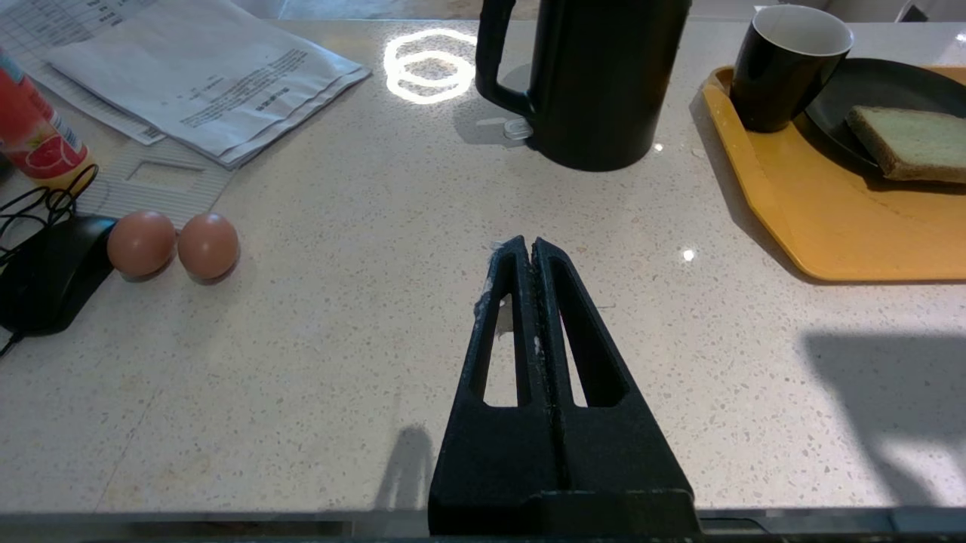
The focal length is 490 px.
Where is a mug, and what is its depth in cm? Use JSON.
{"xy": [789, 63], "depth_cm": 44.8}
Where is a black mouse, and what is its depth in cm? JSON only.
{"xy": [46, 275], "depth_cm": 38.2}
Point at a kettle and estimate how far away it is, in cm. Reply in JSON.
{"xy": [603, 83], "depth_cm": 41.5}
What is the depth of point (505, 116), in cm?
53.6
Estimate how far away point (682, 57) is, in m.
0.608
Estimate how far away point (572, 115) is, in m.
0.445
